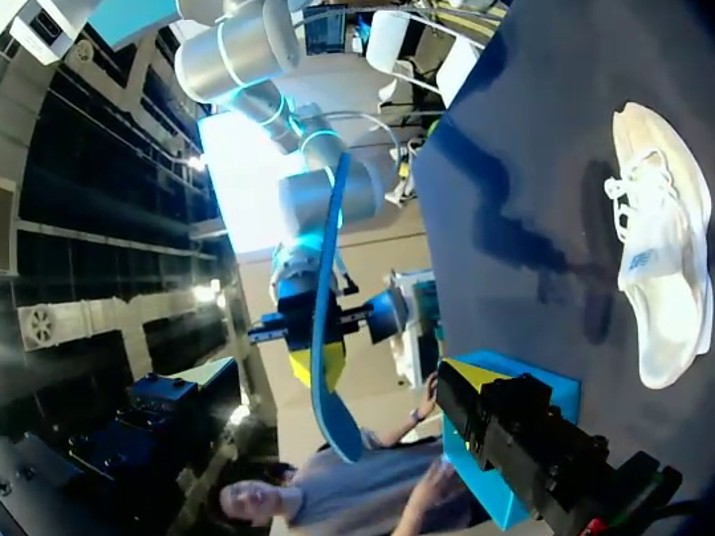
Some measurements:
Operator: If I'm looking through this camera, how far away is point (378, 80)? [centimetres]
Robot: 212.9
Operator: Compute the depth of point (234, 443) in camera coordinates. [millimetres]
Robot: 4828
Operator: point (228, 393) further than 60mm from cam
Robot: Yep.
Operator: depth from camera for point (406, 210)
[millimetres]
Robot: 2347
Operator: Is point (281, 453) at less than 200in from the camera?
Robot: Yep.
